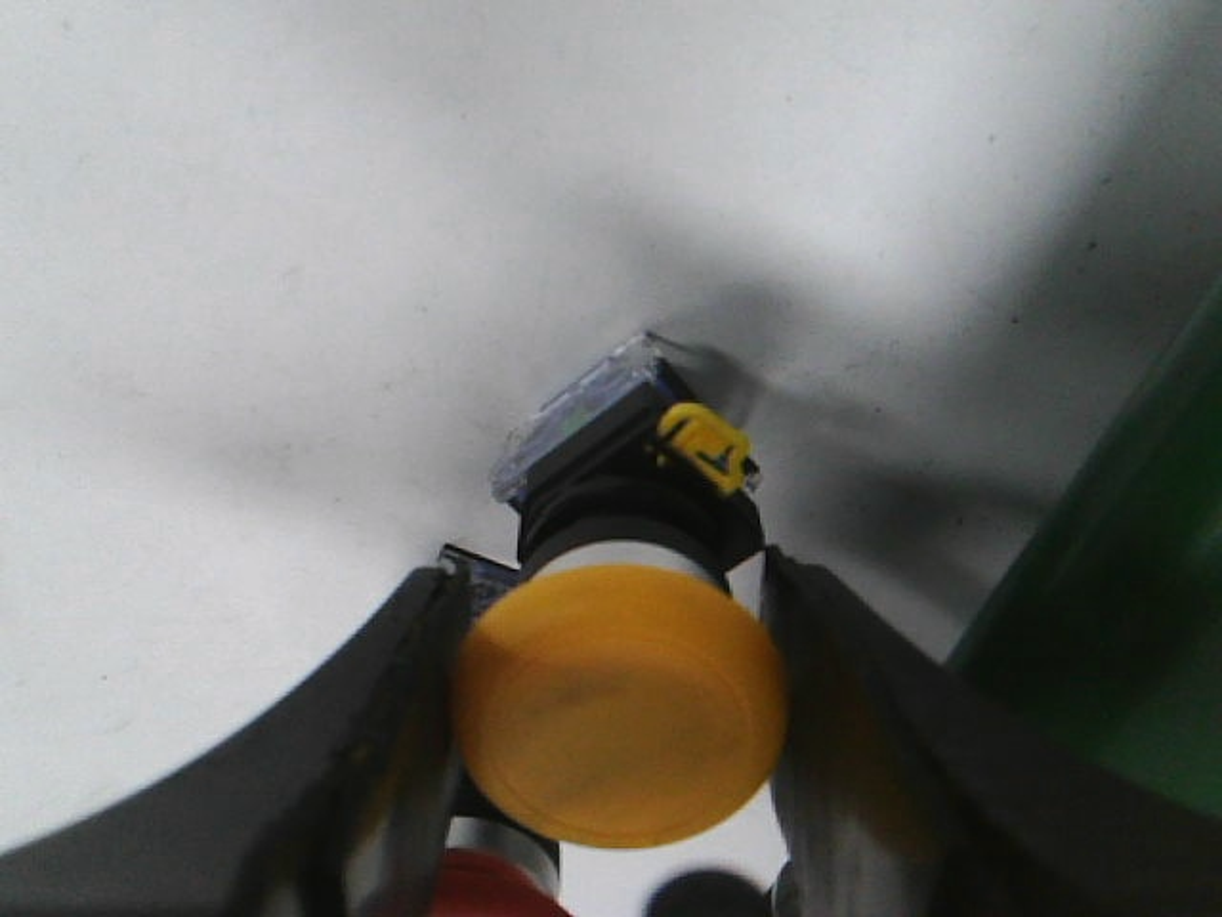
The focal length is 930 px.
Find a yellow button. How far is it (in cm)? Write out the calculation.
Location: (621, 688)
Edges: (455, 706), (785, 706)
Apparent span = 785 - 455 = 330 px
Physical span ≈ 3.8 cm
Depth = focal length × physical span / apparent span = 930 × 3.8 / 330 = 10.7 cm
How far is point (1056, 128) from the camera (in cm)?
15.2
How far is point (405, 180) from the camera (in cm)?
15.2
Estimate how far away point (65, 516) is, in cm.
17.7
